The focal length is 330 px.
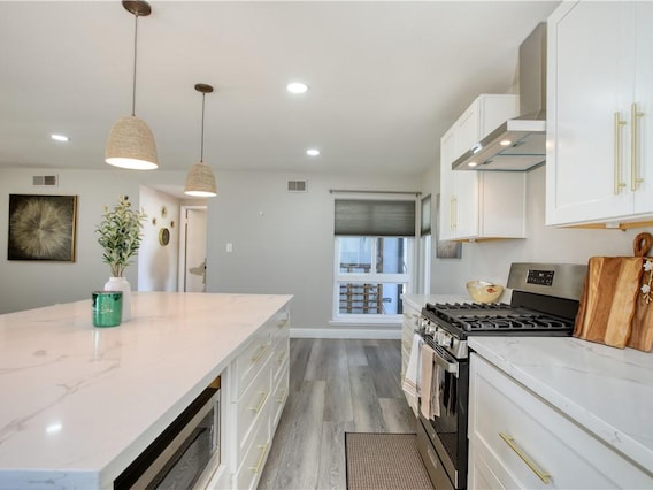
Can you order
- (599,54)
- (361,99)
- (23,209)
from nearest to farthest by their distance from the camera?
1. (599,54)
2. (361,99)
3. (23,209)

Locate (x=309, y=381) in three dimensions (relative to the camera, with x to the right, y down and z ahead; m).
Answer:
(-0.16, 1.34, 3.28)

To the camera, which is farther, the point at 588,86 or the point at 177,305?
the point at 177,305

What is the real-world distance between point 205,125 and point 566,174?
300cm

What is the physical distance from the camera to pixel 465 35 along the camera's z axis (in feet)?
5.70

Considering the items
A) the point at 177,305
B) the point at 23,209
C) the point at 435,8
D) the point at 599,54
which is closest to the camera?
the point at 599,54

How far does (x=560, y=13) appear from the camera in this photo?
1.34 metres

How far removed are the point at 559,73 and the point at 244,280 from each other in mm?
4492

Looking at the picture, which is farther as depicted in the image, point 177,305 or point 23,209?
point 23,209

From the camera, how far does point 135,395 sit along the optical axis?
2.59 feet

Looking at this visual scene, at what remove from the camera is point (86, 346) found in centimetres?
119

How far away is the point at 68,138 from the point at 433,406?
14.6 ft

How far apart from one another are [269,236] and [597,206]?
14.2ft

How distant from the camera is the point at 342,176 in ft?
16.6

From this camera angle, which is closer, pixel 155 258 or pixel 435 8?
pixel 435 8

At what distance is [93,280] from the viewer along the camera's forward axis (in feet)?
17.0

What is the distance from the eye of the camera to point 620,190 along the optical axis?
102cm

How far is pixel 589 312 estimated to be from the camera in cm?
138

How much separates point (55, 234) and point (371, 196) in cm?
481

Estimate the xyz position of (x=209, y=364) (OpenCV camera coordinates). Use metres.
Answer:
(-0.35, 0.36, 1.02)

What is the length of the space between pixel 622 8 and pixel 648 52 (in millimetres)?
215

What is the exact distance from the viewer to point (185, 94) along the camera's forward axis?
259 cm

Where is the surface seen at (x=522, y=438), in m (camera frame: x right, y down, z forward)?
(0.61, 0.60, 1.00)
